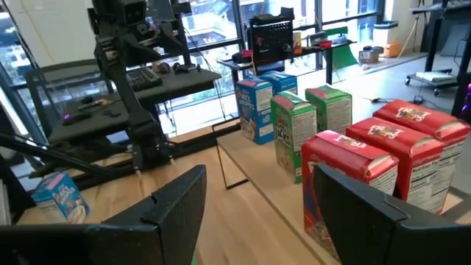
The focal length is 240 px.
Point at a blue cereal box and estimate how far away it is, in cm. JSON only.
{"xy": [254, 89], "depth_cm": 44.0}
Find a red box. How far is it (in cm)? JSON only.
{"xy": [417, 150], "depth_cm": 20.1}
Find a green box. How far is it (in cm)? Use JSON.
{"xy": [331, 100], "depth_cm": 33.5}
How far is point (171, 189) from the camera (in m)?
0.08
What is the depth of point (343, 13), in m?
4.32
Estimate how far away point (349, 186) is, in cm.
8.0
